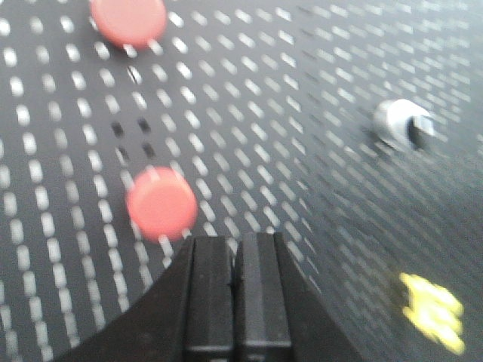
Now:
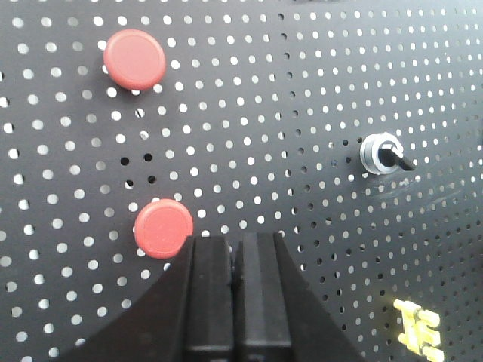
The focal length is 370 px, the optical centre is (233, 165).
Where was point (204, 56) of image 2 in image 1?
[206, 7]
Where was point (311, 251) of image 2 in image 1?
[318, 225]
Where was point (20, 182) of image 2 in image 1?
[1, 148]
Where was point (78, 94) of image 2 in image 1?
[63, 50]
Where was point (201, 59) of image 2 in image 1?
[204, 11]
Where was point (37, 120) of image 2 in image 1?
[16, 80]
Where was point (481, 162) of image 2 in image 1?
out of view
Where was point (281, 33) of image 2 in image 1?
out of view
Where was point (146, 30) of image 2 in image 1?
out of view
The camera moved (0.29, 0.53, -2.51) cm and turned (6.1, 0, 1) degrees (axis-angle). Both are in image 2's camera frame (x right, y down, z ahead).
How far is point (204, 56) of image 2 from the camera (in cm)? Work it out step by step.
Same point in image 1: (206, 7)
Lens distortion: small
With the camera's turn undone = (206, 7) rotated by (-6.1, 0, -1) degrees = (205, 52)
Shift in y = 52 - 56 = -4 px, too small to triangulate
Depth by eye ~ 27.6 cm
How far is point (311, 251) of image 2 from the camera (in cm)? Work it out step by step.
Same point in image 1: (318, 225)
Lens distortion: small
With the camera's turn undone = (318, 225) rotated by (-6.1, 0, -1) degrees = (321, 265)
Shift in y = 265 - 251 = 14 px
Pixels from centre = 265 - 165 = 100 px
Depth = (focal length * move down - pixels from centre * move ahead) / shift = (370 * 0.53 - 100 * (-2.51)) / 14 = (196.1 - (-251)) / 14 = 447.1 / 14 = 31.9 cm
